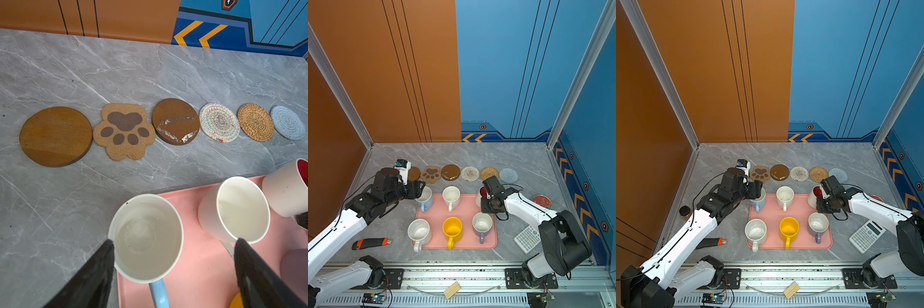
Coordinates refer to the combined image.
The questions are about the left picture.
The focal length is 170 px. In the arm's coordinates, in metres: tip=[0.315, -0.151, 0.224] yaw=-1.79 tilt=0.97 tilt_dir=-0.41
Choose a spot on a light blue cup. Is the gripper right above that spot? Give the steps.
Light blue cup: at (147, 237)
Spot straight below the gripper: (138, 248)
Gap right in the image ≈ 0.012 m
Gap up in the image ≈ 0.014 m
Image right, in the arm's axes = (cos(yaw), sin(yaw)) = (cos(-1.79), sin(-1.79)) = (-0.217, -0.976)
Image up, in the arm's axes = (-sin(yaw), cos(yaw)) = (0.976, -0.217)
Move = gap right × image right + gap up × image up = 0.012 × (-0.217, -0.976) + 0.014 × (0.976, -0.217) = (0.011, -0.015) m
New position = tip + move = (0.315, -0.151) + (0.011, -0.015) = (0.326, -0.166) m
Length of the move = √(0.011² + (-0.015)²) = 0.019 m
Lined up (within 0.02 m)? 0.019 < 0.02, so yes
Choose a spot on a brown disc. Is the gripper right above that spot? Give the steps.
Brown disc: at (56, 136)
Spot straight below the gripper: (138, 248)
Gap right in the image ≈ -0.157 m
Gap up in the image ≈ 0.163 m
Image right, in the arm's axes = (cos(yaw), sin(yaw)) = (cos(-1.79), sin(-1.79)) = (-0.217, -0.976)
Image up, in the arm's axes = (-sin(yaw), cos(yaw)) = (0.976, -0.217)
Move = gap right × image right + gap up × image up = -0.157 × (-0.217, -0.976) + 0.163 × (0.976, -0.217) = (0.193, 0.118) m
New position = tip + move = (0.315, -0.151) + (0.193, 0.118) = (0.508, -0.033) m
Length of the move = √(0.193² + 0.118²) = 0.226 m
Lined up (within 0.02 m)? 0.226 ≥ 0.02, so no
